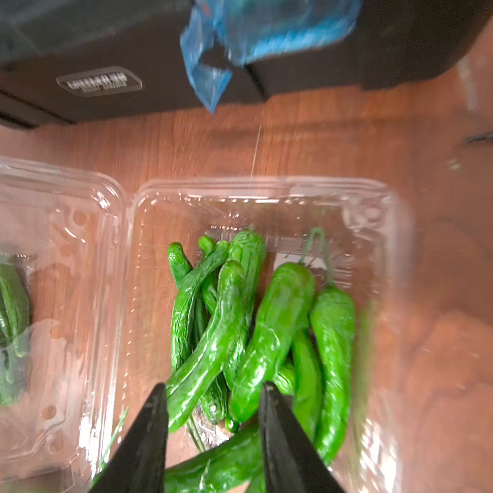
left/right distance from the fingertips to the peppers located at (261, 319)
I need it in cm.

Relative to the jaws, the side-to-side position of the peppers located at (261, 319) is 1.9 cm right.

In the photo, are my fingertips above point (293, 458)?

Yes.

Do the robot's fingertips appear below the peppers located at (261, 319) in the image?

Yes.

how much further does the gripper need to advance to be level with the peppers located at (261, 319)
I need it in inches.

For the fingertips to be even with the peppers located at (261, 319), the arm must advance 1.7 in.

